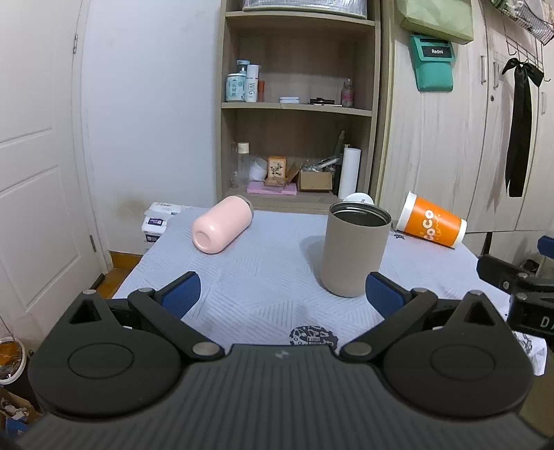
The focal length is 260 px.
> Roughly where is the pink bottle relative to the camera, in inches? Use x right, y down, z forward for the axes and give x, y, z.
(-3.6, 0.8, 14.5)
